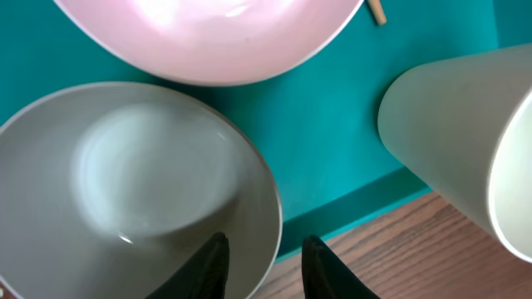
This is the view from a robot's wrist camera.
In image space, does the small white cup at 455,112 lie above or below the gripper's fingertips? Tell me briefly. The small white cup at 455,112 appears above the gripper's fingertips in the picture.
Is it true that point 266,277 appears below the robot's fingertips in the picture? Yep.
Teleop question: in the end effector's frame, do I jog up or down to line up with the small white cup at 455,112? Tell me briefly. Move up.
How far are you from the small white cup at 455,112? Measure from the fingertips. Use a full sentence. The small white cup at 455,112 is located 8.2 cm from the end effector's fingertips.
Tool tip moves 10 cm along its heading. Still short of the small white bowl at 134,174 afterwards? Nope.
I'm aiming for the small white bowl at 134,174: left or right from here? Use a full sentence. The small white bowl at 134,174 lies to the gripper's left.
